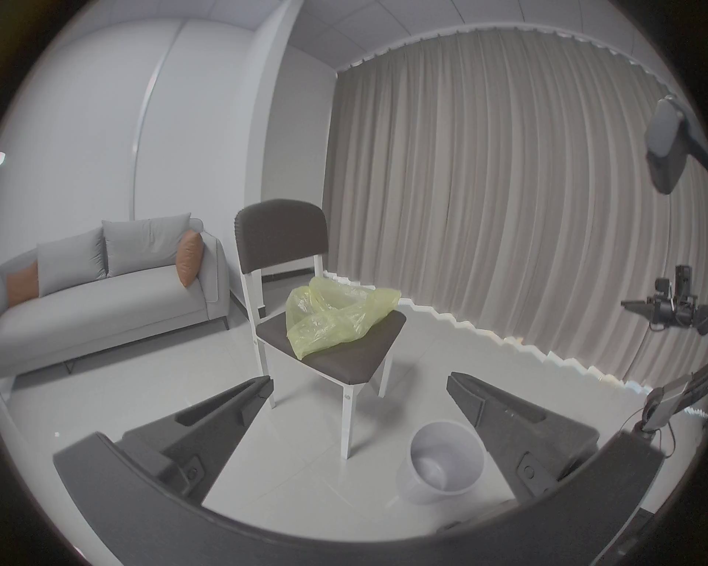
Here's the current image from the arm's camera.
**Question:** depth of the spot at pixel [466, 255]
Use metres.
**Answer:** The distance from the camera to the spot at pixel [466, 255] is 1.404 m.

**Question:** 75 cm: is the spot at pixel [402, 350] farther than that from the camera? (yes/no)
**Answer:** Yes

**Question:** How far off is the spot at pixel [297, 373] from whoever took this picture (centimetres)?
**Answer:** Seen from the camera, the spot at pixel [297, 373] lies at a depth of 90.9 cm.

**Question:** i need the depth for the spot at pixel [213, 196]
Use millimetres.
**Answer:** The spot at pixel [213, 196] lies at roughly 1260 mm from the camera.

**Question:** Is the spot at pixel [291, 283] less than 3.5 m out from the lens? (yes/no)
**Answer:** Yes

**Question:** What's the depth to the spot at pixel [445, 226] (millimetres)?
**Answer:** Measured from the camera, the spot at pixel [445, 226] is 1496 mm away.

